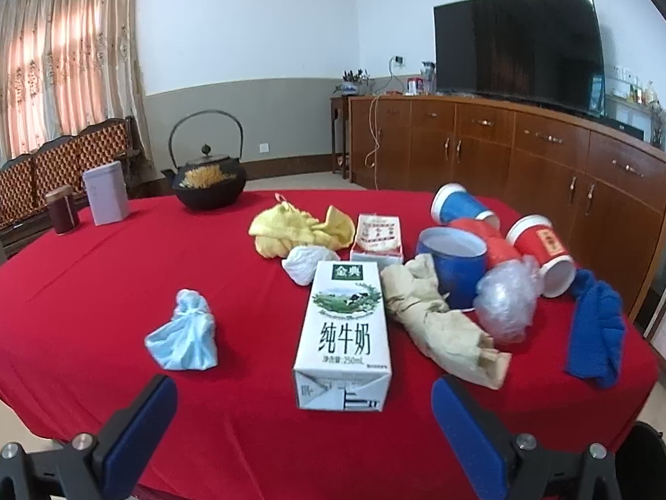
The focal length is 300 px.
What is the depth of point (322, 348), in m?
0.17
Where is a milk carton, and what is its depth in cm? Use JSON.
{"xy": [342, 334], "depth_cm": 18.2}
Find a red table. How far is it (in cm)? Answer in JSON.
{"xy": [79, 290], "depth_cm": 31.9}
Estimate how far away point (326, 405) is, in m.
0.18
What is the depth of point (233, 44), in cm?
195.7
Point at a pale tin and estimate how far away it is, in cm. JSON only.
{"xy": [105, 193], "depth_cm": 51.3}
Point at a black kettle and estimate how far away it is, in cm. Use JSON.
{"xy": [209, 181], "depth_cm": 49.4}
